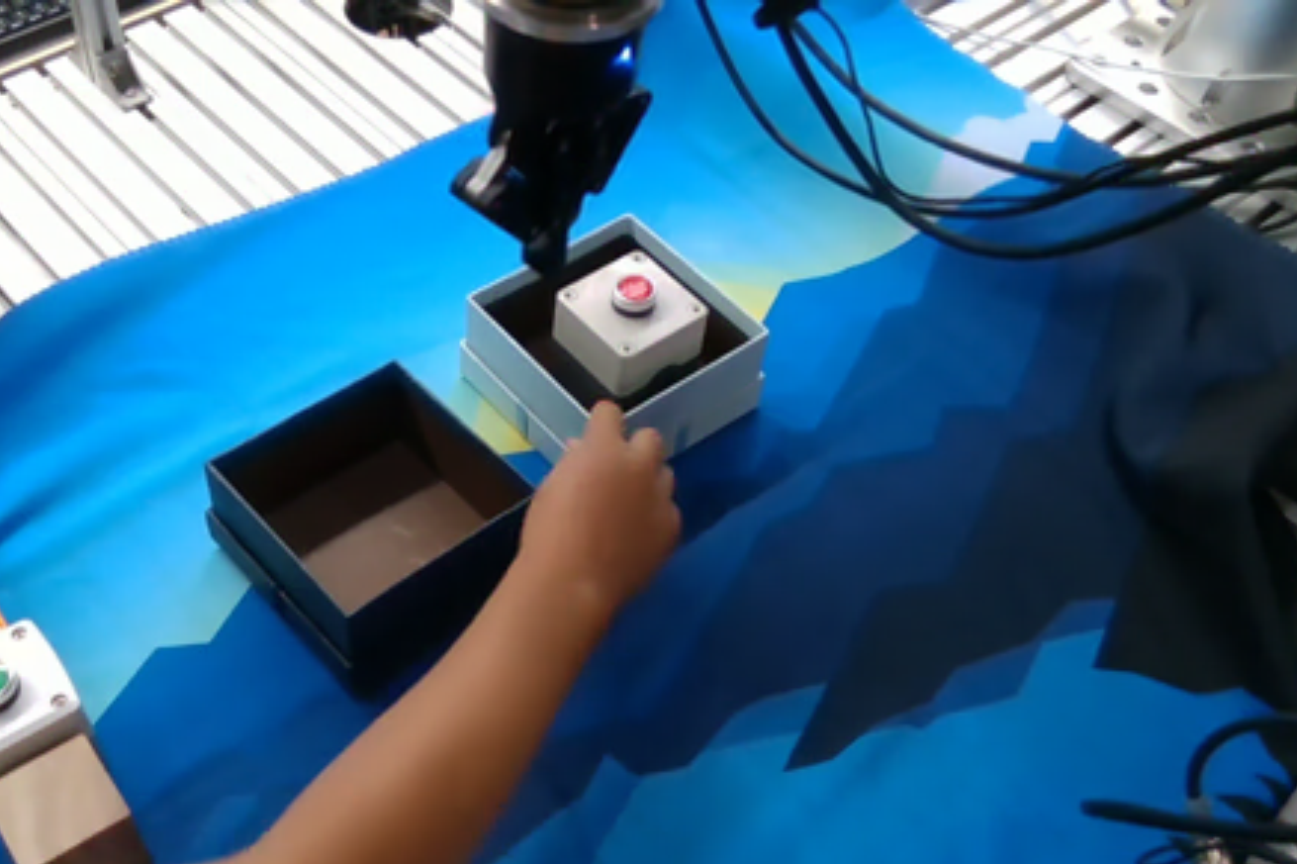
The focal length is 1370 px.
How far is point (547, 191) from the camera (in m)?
0.697
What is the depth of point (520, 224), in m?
0.698
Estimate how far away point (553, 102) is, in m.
0.633
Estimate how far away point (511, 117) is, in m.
0.648
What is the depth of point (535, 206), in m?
0.714
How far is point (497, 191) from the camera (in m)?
0.663
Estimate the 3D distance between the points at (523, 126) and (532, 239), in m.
0.091
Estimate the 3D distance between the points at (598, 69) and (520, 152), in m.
0.059
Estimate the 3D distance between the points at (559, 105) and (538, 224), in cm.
9.6
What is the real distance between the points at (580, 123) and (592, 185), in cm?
5.0
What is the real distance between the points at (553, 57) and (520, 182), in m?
0.102
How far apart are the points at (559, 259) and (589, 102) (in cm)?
13.0
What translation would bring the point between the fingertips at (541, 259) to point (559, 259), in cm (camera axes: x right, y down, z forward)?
1.0, 0.2, -0.9
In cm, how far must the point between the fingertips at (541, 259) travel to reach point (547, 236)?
3.0
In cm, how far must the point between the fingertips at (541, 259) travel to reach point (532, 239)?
3.1
